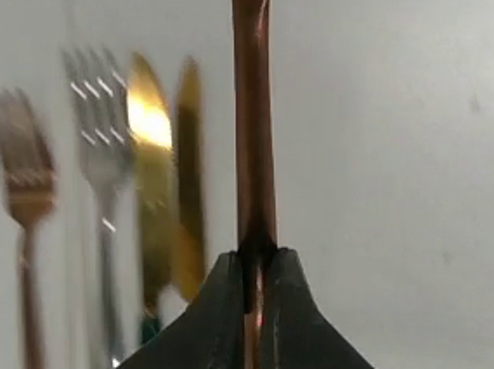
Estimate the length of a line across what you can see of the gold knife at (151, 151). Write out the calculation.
Physical span ≈ 10.4 cm
Edge pixels: (146, 60), (159, 294)
Span in the image = √((159 − 146)² + (294 − 60)²) = 234 px
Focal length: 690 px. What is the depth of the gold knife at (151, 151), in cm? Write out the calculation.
Depth = focal length × physical span / span in the image = 690 × 10.4 / 234 = 30.7 cm
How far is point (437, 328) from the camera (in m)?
0.283
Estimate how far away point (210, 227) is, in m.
0.299
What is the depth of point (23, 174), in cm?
31.2
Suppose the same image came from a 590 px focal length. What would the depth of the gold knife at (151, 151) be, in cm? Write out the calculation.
Depth = focal length × physical span / span in the image = 590 × 10.4 / 234 = 26.2 cm
